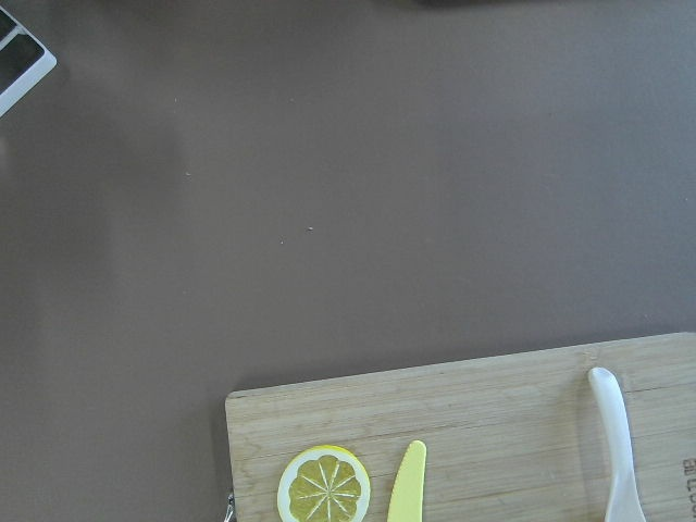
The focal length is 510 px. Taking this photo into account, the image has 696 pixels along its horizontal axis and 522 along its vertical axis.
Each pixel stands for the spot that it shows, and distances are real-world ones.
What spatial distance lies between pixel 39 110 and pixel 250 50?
14.6 centimetres

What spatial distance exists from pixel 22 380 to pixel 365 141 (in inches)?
10.71

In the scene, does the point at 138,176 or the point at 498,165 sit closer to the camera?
the point at 138,176

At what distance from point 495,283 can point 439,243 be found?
1.90 inches

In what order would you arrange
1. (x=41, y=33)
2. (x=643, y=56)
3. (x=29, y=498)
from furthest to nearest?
(x=643, y=56)
(x=41, y=33)
(x=29, y=498)

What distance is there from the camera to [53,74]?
0.337 meters

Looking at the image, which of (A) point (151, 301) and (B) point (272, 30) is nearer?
(A) point (151, 301)

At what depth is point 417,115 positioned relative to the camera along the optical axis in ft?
1.183

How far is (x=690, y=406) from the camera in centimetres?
34.3

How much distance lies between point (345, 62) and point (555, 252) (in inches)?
7.94

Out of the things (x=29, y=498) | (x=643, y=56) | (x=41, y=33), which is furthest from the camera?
(x=643, y=56)

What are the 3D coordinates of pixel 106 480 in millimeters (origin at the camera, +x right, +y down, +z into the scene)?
(-152, 136, 316)

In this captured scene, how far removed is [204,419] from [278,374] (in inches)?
2.14

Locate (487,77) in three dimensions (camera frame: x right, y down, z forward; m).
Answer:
(0.101, -0.136, 0.369)

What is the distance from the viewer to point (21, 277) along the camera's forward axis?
0.323 metres

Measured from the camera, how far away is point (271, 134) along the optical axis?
34.8 centimetres

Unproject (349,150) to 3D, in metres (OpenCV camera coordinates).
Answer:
(0.001, -0.079, 0.353)

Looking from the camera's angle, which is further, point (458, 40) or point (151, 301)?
point (458, 40)

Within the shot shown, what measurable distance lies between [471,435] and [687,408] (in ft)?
0.502

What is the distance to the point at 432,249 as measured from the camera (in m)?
0.353

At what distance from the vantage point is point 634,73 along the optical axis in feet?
1.249

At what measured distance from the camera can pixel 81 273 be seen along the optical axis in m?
0.327

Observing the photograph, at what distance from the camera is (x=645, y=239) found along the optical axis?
0.369 meters
